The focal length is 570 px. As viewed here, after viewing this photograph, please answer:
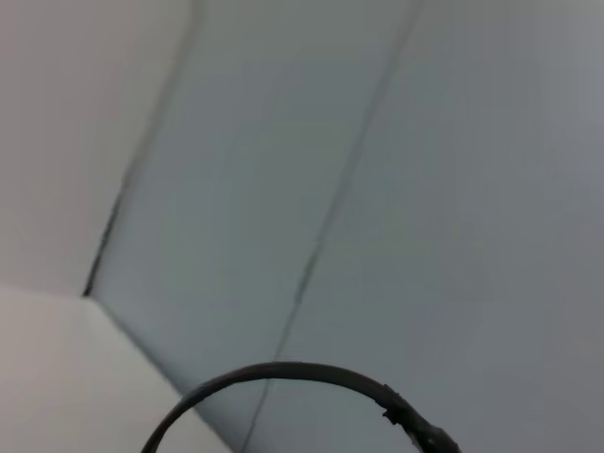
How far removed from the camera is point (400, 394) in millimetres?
440

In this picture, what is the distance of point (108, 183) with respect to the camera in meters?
0.773

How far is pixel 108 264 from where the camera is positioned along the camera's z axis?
799mm

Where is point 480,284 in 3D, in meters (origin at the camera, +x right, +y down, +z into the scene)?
(0.124, 0.041, 0.412)

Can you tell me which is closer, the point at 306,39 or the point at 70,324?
the point at 306,39

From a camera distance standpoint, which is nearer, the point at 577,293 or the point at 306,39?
the point at 577,293

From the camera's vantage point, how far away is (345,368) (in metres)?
0.484

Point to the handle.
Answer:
(284, 371)

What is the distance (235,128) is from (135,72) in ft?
0.603

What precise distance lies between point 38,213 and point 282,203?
35.1 cm

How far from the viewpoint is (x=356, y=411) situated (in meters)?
0.467

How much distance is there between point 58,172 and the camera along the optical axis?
729 millimetres

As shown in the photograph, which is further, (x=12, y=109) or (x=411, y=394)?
(x=12, y=109)

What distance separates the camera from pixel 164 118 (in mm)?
772

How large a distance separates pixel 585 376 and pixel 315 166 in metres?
0.304

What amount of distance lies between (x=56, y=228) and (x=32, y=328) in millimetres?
166

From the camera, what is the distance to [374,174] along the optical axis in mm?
506

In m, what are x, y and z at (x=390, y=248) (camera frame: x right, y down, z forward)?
(0.068, 0.017, 0.476)
